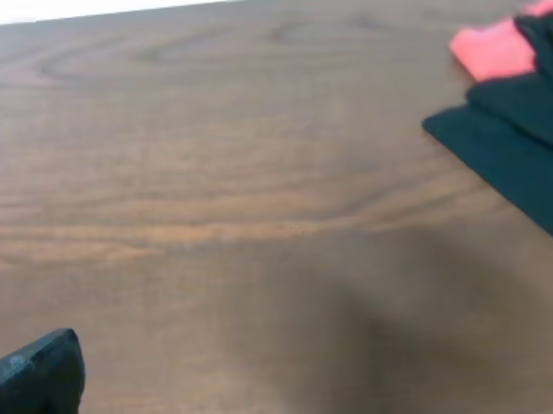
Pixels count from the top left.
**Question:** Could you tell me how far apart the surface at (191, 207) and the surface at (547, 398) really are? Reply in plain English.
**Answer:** About 264 millimeters.

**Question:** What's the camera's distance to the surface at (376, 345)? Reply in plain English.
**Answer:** The surface at (376, 345) sits about 286 millimeters away.

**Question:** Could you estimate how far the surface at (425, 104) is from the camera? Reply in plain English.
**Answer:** Its depth is about 411 millimeters.

